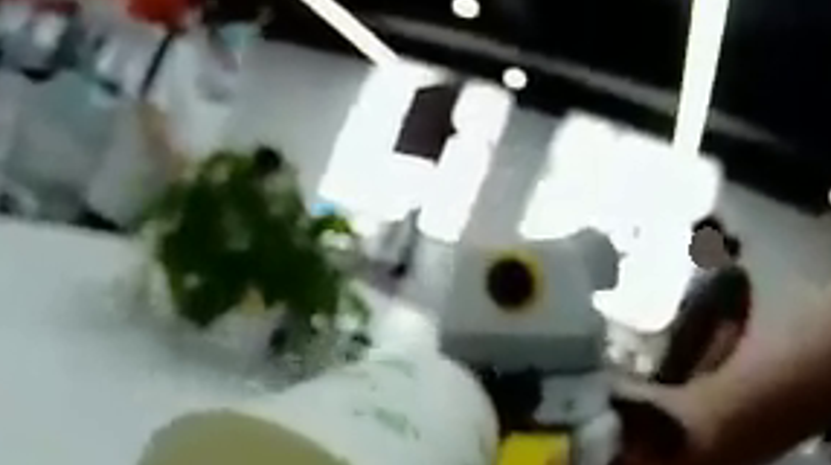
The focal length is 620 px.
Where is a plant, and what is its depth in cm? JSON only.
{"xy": [236, 236], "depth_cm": 81.4}
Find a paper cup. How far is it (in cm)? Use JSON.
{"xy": [393, 431], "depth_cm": 13.2}
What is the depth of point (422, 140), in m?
2.459
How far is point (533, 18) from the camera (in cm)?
456.1
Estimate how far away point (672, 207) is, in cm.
529.9
